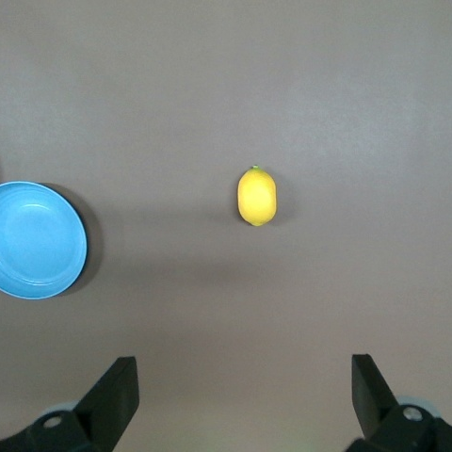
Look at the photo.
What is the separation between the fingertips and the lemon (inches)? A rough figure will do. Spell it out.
sixteen inches
